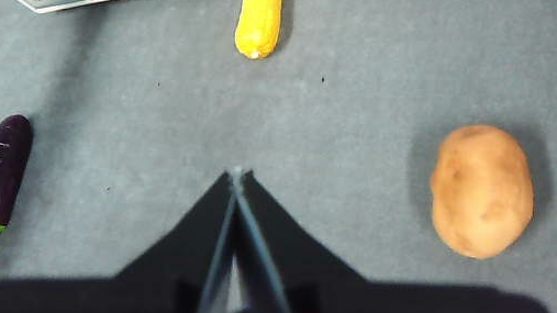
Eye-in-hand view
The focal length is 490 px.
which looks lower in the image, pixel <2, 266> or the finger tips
Pixel <2, 266>.
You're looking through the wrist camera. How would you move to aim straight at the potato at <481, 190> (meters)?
Right: 0.158 m and down: 0.108 m.
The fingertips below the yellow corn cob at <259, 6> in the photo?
Yes.
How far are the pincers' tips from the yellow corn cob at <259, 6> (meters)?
0.409 m.
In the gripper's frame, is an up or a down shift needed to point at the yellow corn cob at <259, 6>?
Down.
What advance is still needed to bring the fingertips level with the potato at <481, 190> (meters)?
0.163 m.
